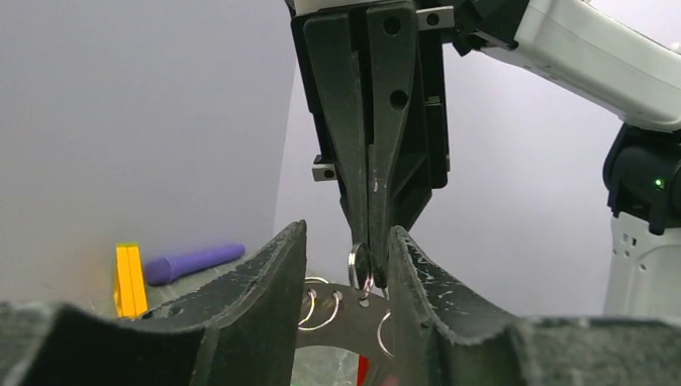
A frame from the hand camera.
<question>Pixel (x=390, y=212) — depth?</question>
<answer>I'd estimate 18.8 centimetres.</answer>
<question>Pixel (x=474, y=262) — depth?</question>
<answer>I'd estimate 80.7 centimetres.</answer>
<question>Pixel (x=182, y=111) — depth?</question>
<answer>I'd estimate 78.4 centimetres.</answer>
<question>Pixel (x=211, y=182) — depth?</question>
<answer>I'd estimate 88.3 centimetres.</answer>
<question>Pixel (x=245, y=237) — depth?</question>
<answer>I'd estimate 100.2 centimetres.</answer>
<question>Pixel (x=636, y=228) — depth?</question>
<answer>I'd estimate 37.1 centimetres.</answer>
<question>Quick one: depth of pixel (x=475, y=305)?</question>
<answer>Approximately 8.0 centimetres.</answer>
